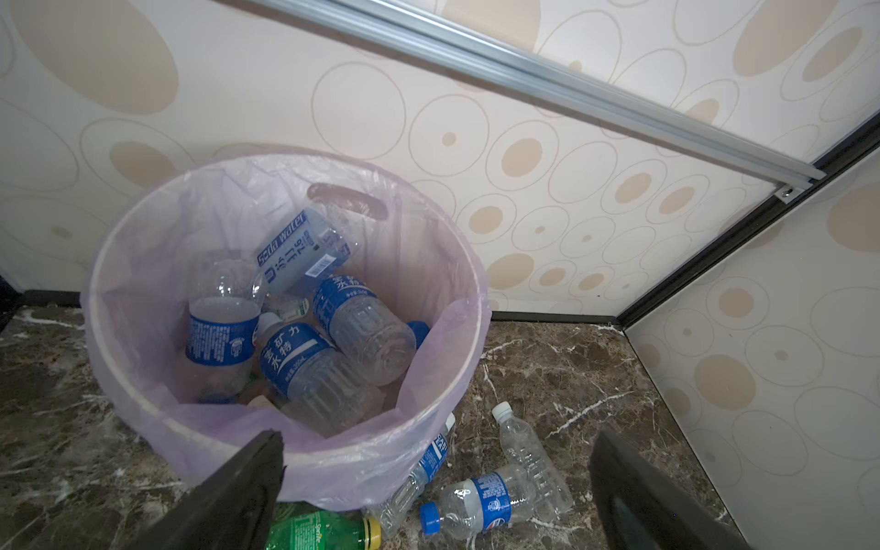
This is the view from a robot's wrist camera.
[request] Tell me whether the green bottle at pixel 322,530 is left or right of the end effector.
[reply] Left, that's it.
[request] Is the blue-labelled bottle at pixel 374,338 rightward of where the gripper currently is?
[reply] No.
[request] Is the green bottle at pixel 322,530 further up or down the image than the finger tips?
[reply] The green bottle at pixel 322,530 is further down in the image.
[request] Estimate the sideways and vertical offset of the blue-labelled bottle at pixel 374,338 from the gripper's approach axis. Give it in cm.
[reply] It's 5.5 centimetres left and 9.1 centimetres down.
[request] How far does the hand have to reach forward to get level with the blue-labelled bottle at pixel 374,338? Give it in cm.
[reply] About 17.2 centimetres.
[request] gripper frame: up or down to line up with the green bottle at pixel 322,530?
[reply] Move the gripper down.
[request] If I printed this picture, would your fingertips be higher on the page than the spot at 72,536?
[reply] Yes.
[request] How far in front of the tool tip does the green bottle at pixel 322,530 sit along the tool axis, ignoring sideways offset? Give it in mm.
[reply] Close to 119 millimetres.
